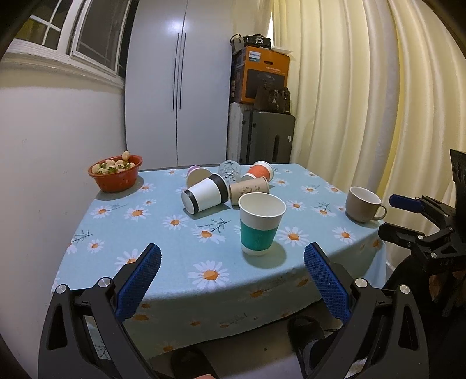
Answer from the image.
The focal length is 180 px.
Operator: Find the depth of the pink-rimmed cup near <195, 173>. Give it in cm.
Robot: 44.9 centimetres
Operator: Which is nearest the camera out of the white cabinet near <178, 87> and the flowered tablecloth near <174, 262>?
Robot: The flowered tablecloth
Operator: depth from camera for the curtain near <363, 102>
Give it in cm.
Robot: 73.7 centimetres
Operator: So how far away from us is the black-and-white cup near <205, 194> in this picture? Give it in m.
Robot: 0.384 metres
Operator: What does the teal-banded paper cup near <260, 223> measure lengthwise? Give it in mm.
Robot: 101 millimetres
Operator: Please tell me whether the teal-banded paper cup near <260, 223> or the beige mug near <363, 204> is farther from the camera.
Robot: The beige mug
